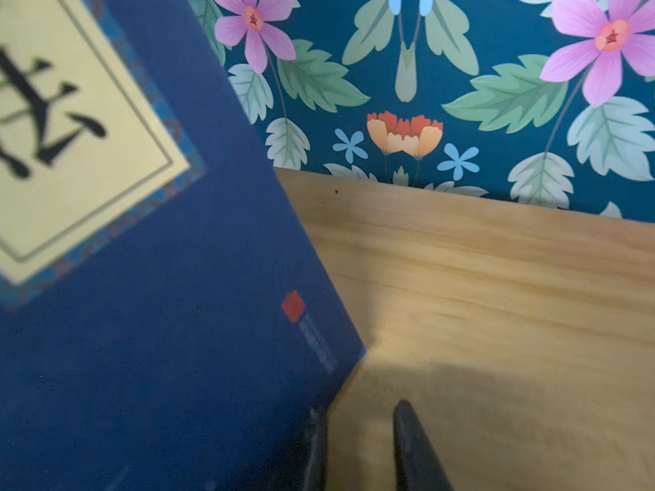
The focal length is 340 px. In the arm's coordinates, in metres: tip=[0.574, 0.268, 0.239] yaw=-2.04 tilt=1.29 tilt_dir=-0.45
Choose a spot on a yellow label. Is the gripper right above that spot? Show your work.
Yellow label: pixel (11, 127)
Going straight down, the gripper lands at: (354, 432)
Gap right in the picture ≈ -0.045 m
Gap up in the picture ≈ 0.011 m
Picture right, in the arm's axes = (cos(yaw), sin(yaw)) = (cos(-2.04), sin(-2.04)) = (-0.452, -0.892)
Picture up, in the arm's axes = (-sin(yaw), cos(yaw)) = (0.892, -0.452)
Move = gap right · picture right + gap up · picture up = -0.045 · (-0.452, -0.892) + 0.011 · (0.892, -0.452) = (0.030, 0.035) m
Goal = tip + move = (0.574, 0.268) + (0.030, 0.035) = (0.604, 0.303) m
Length of the move = √(0.030² + 0.035²) = 0.046 m
Lined up (within 0.02 m)? 0.046 ≥ 0.02, so no
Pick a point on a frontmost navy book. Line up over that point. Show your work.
Frontmost navy book: pixel (31, 218)
Going straight down, the gripper lands at: (354, 432)
Gap right in the picture ≈ -0.044 m
Gap up in the picture ≈ 0.003 m
Picture right, in the arm's axes = (cos(yaw), sin(yaw)) = (cos(-2.04), sin(-2.04)) = (-0.452, -0.892)
Picture up, in the arm's axes = (-sin(yaw), cos(yaw)) = (0.892, -0.452)
Move = gap right · picture right + gap up · picture up = -0.044 · (-0.452, -0.892) + 0.003 · (0.892, -0.452) = (0.023, 0.038) m
Goal = tip + move = (0.574, 0.268) + (0.023, 0.038) = (0.597, 0.306) m
Length of the move = √(0.023² + 0.038²) = 0.044 m
Already lined up (within 0.02 m)? 0.044 ≥ 0.02, so no
